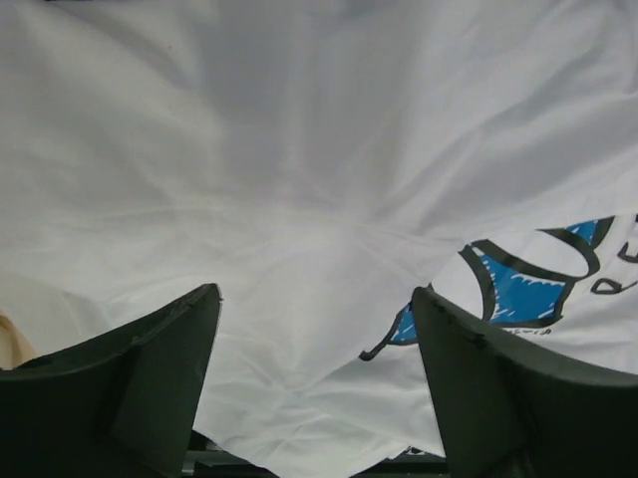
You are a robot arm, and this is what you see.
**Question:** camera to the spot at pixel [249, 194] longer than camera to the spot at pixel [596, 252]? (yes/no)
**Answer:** no

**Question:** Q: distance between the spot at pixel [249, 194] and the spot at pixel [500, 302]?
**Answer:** approximately 17.7 centimeters

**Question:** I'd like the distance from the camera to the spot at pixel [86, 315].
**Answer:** approximately 23.0 centimeters

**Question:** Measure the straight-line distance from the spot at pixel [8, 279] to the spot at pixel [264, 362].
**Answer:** approximately 16.1 centimeters

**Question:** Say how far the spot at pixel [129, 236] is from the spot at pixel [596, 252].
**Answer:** approximately 27.1 centimeters

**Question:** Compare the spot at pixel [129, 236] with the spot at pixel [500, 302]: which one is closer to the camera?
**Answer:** the spot at pixel [129, 236]

